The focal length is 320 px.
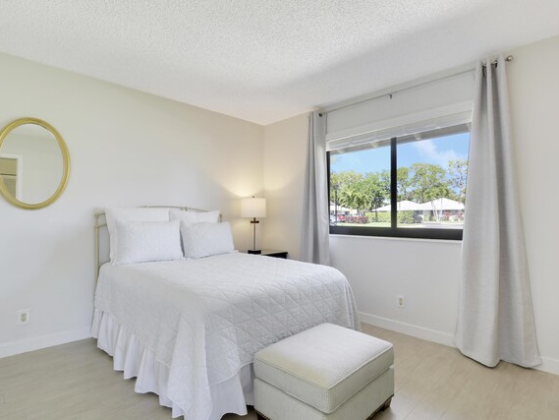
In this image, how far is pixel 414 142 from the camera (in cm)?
319

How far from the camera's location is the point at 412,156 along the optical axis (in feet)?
10.5

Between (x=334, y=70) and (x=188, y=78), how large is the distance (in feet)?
4.43

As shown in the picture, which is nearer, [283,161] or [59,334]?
[59,334]

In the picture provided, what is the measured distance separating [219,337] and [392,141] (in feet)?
8.66

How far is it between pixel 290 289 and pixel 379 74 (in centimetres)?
213

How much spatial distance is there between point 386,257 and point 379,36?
2005 mm

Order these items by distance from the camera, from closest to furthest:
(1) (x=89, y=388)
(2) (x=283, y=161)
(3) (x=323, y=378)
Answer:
(3) (x=323, y=378), (1) (x=89, y=388), (2) (x=283, y=161)

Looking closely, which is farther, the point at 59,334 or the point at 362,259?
the point at 362,259

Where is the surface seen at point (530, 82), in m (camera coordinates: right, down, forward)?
(1.92, -0.98, 2.46)

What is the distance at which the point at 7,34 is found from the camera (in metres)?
2.25

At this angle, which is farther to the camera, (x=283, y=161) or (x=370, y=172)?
(x=283, y=161)

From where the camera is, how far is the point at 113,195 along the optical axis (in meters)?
3.06

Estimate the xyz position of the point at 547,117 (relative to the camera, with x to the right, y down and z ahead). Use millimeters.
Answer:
(1993, -687, 2392)

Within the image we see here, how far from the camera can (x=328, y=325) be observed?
6.66 ft

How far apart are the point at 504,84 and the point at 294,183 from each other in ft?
7.57

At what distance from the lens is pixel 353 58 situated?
104 inches

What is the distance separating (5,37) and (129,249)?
1.79 metres

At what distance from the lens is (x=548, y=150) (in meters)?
2.38

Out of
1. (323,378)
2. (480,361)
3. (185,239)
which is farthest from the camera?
(185,239)

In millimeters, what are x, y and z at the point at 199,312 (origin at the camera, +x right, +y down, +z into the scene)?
(-411, 526, 1623)

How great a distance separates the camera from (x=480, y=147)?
259cm

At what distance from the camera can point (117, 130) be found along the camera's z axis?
3.10 m
